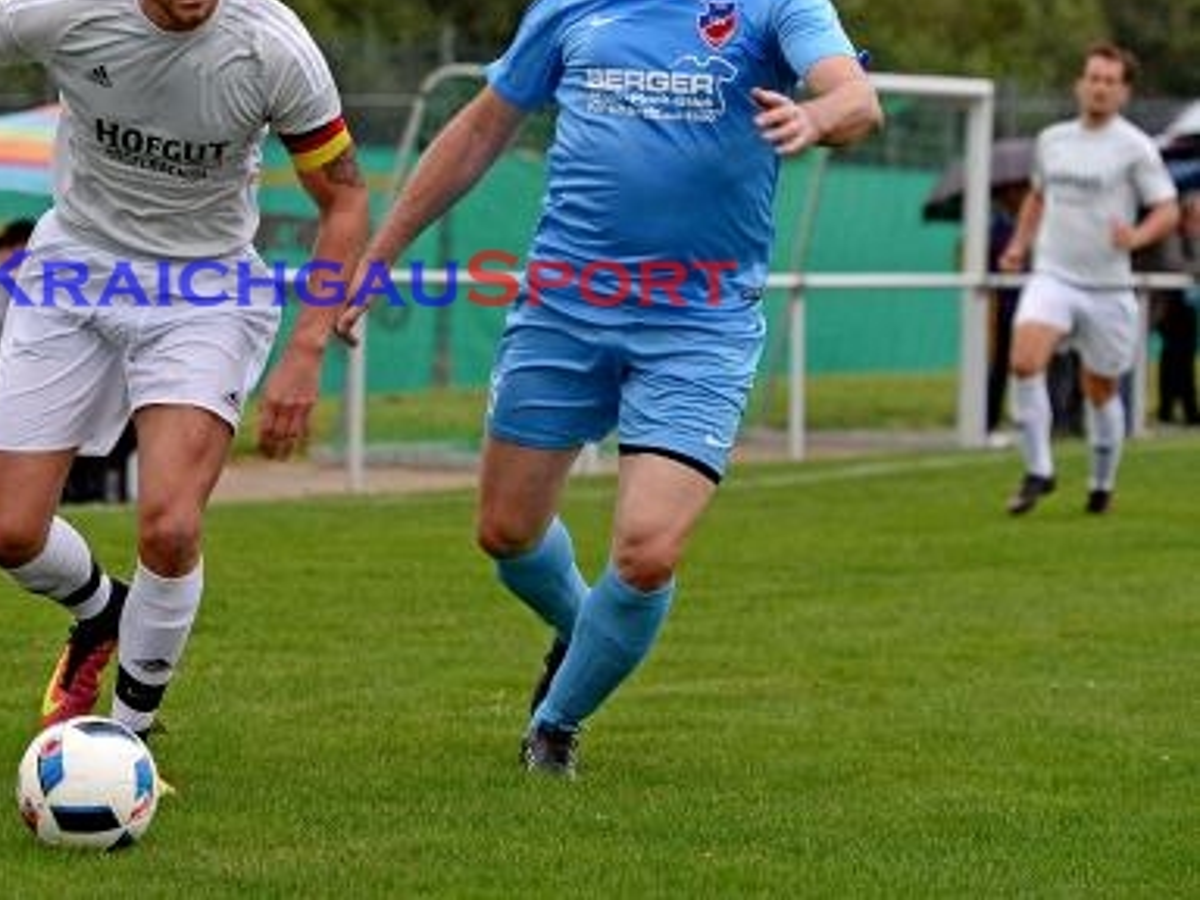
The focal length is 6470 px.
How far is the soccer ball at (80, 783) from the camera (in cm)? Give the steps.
Endpoints: (15, 786), (164, 786)
Actual size: about 30.4 cm
Size in pixels = 164 - 15 = 149 px
Distance = focal length * actual size / size in pixels = 6470 * 30.4 / 149 = 1320.1 cm
